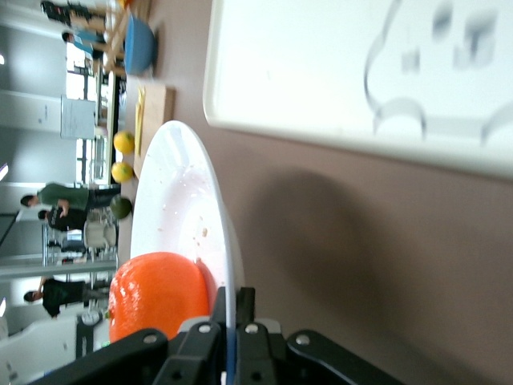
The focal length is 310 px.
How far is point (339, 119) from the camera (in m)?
0.188
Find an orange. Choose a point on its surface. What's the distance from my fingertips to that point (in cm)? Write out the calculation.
Where the fingertips would meet: pixel (238, 306), depth: about 16.4 cm
Orange: pixel (157, 288), depth: about 18.6 cm
Forward = object depth - fingertip depth = 18.6 - 16.4 = 2.2 cm
Right of the fingertips: about -5.0 cm
Down from the fingertips: about -0.3 cm
Distance = sqrt(forward^2 + right^2 + down^2) = sqrt(2.2^2 + (-5.0)^2 + (-0.3)^2) = 5.5 cm
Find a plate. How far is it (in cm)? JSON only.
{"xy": [180, 216], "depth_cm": 25.0}
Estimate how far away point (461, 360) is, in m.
0.127
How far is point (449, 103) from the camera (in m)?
0.130
